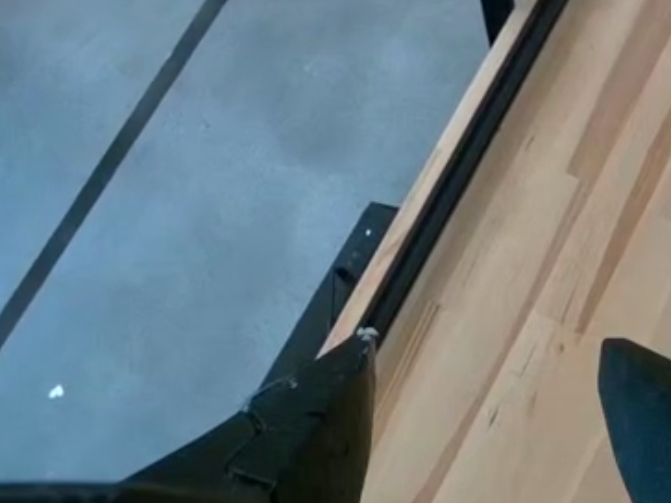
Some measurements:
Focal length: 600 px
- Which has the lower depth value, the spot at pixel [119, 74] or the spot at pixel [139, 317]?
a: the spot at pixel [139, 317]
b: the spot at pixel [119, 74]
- a
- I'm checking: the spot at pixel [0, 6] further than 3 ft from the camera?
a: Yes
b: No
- a
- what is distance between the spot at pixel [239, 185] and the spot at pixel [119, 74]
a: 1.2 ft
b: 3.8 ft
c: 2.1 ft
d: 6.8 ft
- c
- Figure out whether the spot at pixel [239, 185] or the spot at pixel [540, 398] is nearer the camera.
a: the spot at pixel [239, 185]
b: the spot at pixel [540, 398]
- b
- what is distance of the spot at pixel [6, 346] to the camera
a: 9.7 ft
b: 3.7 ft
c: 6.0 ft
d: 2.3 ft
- c
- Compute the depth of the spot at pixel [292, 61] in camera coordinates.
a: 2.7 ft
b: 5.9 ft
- b
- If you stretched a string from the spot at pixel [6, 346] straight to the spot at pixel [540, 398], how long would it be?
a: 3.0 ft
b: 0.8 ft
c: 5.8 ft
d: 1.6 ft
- c
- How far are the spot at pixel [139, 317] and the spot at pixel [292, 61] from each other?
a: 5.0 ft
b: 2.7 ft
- b
